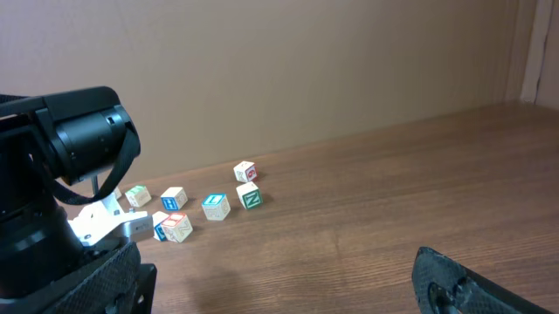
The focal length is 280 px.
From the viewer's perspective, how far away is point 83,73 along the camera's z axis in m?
0.56

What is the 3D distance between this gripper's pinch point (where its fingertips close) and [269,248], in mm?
285

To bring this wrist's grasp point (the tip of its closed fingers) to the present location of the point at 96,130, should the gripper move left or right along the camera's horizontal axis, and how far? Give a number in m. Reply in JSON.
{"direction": "left", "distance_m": 0.138}

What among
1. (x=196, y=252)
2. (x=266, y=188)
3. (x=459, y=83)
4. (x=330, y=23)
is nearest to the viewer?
(x=196, y=252)

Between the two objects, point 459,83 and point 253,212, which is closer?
point 253,212

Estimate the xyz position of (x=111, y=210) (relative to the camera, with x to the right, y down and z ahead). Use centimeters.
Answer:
(-15.9, 5.2, 27.0)

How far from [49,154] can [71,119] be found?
0.100ft

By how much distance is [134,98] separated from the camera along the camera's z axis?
1.931 ft

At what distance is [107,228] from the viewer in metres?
0.25

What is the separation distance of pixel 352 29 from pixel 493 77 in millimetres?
330

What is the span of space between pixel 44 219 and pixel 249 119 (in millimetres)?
450

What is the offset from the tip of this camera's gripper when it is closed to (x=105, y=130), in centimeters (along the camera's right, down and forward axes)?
(-13.4, -5.5, 12.4)

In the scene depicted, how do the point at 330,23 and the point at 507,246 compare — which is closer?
the point at 507,246

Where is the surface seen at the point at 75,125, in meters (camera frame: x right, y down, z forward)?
(-0.149, -0.023, 0.207)

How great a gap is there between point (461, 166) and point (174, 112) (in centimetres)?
54.5

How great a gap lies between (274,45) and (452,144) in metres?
0.38

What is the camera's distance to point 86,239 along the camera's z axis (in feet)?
0.78

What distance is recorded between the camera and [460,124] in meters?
0.56

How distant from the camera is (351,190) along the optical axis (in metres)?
0.44

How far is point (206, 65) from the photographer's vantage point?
1.859ft

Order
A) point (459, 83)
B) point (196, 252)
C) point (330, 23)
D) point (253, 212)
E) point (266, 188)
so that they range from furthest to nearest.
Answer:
point (459, 83) → point (330, 23) → point (266, 188) → point (253, 212) → point (196, 252)

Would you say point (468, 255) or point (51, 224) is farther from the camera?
point (468, 255)

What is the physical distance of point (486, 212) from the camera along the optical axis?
343 millimetres

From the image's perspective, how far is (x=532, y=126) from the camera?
19.68 inches

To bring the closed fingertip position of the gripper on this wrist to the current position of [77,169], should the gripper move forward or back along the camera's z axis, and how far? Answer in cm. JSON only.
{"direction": "forward", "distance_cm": 11.2}

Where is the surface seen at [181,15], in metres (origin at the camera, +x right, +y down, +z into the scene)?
(-0.179, -0.265, 0.527)

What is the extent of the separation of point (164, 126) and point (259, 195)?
29.6 centimetres
